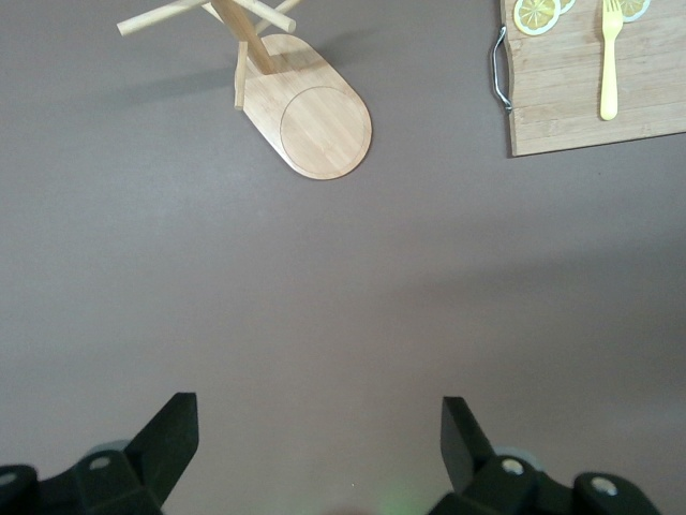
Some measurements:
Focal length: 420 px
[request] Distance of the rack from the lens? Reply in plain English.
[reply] The camera is 57.9 cm from the rack.
